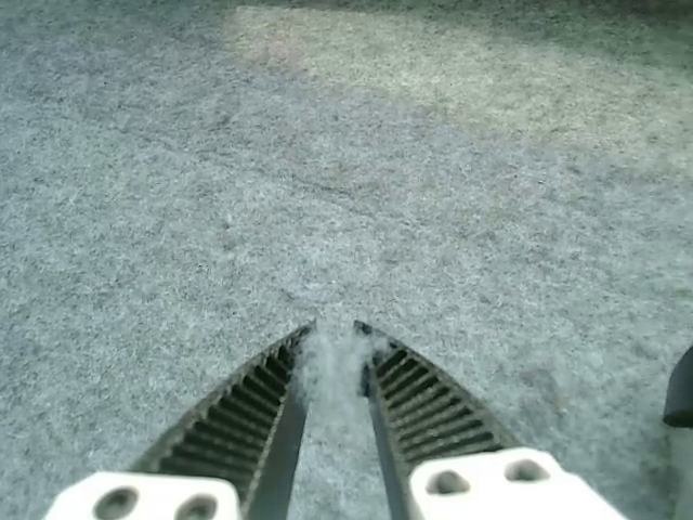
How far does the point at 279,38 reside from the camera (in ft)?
1.06

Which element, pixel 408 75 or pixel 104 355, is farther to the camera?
pixel 408 75

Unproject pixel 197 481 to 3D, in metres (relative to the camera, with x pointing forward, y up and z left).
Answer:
(0.075, -0.034, 0.023)

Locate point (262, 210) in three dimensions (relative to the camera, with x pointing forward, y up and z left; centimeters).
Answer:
(24.8, 2.5, 4.2)

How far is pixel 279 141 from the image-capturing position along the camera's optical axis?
0.27m

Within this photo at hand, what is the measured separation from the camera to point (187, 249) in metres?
0.24

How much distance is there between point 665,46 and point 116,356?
33.5cm

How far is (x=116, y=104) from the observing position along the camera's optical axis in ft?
0.99

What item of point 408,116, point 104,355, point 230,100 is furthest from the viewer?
point 230,100

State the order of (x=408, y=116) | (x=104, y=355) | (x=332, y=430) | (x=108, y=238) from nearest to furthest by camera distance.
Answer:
(x=332, y=430) < (x=104, y=355) < (x=108, y=238) < (x=408, y=116)

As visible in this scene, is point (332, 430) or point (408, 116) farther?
point (408, 116)

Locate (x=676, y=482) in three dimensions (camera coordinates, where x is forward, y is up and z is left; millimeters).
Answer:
(168, -77, -114)

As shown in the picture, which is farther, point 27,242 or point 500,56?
point 500,56

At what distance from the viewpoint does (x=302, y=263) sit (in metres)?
0.23

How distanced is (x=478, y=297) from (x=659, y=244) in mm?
84

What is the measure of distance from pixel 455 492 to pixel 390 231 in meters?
0.16

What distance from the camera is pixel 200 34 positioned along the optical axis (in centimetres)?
33.3

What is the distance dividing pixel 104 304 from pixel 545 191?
0.706 feet

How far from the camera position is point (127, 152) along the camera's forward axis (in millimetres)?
280

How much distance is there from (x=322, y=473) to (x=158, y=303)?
0.11 meters

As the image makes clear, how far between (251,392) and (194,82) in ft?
0.84

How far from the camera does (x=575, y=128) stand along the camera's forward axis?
25.5 centimetres

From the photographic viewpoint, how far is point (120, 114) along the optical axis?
29.7 cm
